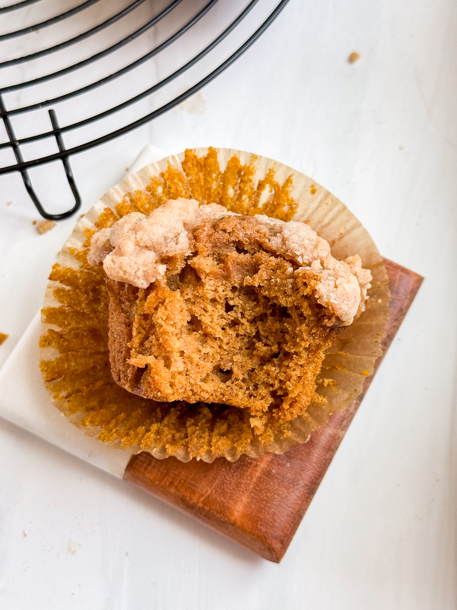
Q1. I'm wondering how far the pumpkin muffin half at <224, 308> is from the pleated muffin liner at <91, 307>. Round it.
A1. Taking depth into account, the pleated muffin liner at <91, 307> and the pumpkin muffin half at <224, 308> are 0.05 m apart.

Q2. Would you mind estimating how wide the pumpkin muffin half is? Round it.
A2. Width-wise, the pumpkin muffin half comes in at 0.07 m.

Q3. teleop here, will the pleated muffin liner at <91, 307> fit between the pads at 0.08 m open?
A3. No

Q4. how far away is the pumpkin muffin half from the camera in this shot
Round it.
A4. Relative to the camera, the pumpkin muffin half sits at a depth of 0.21 m.

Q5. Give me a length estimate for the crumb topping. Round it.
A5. Lengthwise, the crumb topping comes in at around 0.08 m.

